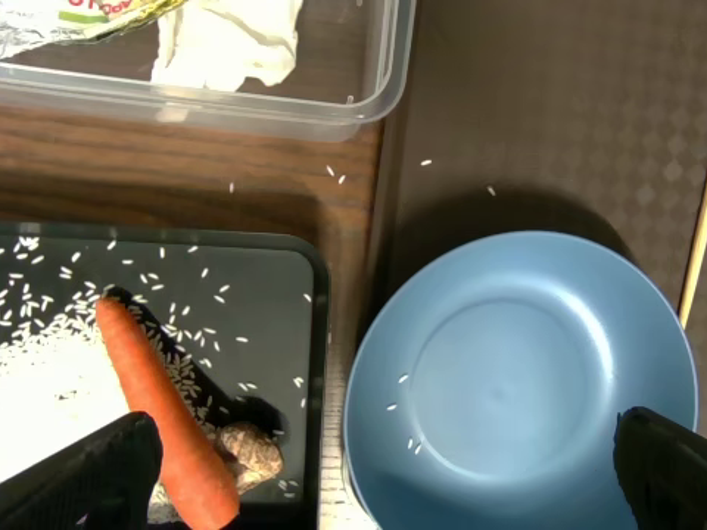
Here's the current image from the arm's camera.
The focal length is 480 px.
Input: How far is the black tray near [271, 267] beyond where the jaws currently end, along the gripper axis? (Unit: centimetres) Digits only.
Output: 18.5
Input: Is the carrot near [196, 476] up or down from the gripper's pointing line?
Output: down
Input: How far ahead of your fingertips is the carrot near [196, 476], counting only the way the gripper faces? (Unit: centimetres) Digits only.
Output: 9.9
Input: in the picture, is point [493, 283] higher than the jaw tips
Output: yes
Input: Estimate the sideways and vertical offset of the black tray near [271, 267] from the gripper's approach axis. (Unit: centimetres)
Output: 6.9 to the left and 5.4 down
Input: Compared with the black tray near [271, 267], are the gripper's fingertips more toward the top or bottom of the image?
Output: bottom
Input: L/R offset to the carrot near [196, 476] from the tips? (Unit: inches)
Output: 3.8 to the left
